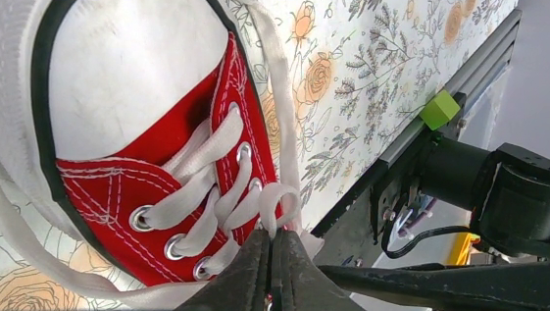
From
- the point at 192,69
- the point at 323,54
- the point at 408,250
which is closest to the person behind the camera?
the point at 192,69

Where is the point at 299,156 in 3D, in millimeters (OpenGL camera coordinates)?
(16, -1, -269)

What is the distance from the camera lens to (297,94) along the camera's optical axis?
24.5cm

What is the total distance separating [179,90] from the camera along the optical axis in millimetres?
123

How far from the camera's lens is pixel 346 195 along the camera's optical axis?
35.1cm

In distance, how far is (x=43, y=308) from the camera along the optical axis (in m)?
0.160

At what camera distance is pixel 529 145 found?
0.692m

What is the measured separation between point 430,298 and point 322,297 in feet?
0.263

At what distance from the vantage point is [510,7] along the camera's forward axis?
1.798 ft

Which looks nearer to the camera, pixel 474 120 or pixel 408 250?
pixel 408 250

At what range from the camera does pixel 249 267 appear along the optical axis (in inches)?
3.96

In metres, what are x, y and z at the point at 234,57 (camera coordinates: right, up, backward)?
(-0.013, 0.032, -0.143)

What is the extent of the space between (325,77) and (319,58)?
0.015 metres

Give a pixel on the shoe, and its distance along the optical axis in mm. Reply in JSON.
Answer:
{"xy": [150, 123], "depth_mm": 118}

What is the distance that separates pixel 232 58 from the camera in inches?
5.53

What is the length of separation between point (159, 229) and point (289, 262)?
0.148 ft

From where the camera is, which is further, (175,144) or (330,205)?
(330,205)

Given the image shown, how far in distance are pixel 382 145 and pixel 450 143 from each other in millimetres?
96
